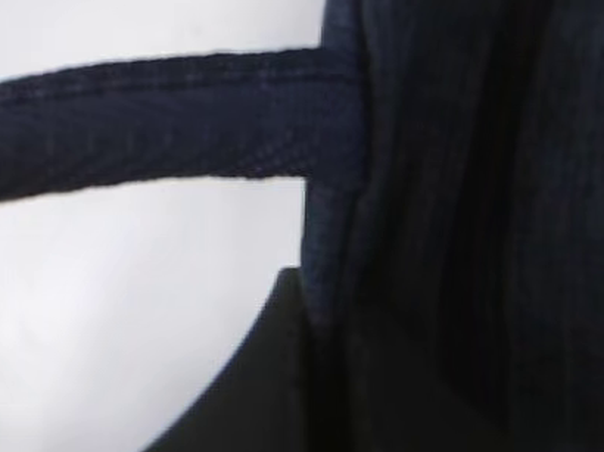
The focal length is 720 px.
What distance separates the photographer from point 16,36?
1.458 ft

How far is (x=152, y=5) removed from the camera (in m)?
0.404

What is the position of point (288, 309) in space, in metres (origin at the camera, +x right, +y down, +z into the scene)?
(-0.002, 0.012, 0.104)

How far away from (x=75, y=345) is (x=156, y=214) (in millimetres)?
84

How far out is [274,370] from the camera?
0.089 m

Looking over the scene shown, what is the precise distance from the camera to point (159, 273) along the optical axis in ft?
1.263

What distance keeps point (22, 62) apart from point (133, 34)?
0.265ft

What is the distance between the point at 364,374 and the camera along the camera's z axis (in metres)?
0.087

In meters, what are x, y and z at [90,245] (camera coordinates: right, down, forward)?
(-0.116, 0.010, 0.405)

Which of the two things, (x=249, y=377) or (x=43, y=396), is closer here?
(x=249, y=377)

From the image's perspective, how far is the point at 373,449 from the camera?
0.237ft

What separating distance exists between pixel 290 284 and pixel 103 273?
306mm

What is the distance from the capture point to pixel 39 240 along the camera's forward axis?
42.1cm

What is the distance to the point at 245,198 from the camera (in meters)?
0.367

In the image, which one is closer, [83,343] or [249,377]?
[249,377]

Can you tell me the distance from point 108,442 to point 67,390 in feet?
0.123
